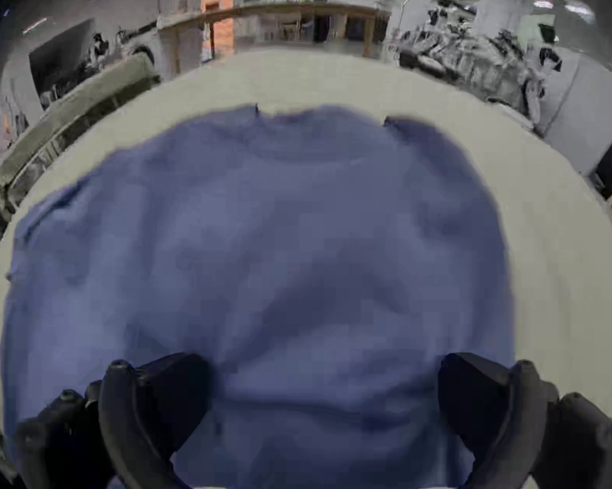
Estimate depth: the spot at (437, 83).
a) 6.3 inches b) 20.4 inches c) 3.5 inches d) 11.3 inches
b
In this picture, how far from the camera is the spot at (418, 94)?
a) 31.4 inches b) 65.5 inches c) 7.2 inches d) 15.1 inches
d
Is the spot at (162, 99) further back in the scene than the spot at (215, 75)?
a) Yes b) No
b
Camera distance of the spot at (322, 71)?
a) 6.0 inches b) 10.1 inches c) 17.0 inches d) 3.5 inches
c
